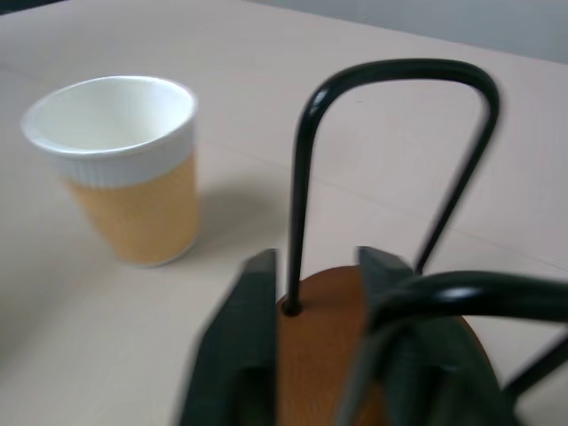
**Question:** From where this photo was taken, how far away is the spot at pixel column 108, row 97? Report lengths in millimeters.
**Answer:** 194 mm

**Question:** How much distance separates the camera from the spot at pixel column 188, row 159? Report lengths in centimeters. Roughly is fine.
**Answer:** 18 cm

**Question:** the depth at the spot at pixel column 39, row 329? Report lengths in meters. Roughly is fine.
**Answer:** 0.18 m

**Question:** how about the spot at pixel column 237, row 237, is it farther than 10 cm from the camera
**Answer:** yes

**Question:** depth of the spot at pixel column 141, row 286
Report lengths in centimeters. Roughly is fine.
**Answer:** 20 cm

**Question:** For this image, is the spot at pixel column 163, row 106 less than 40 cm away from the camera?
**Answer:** yes

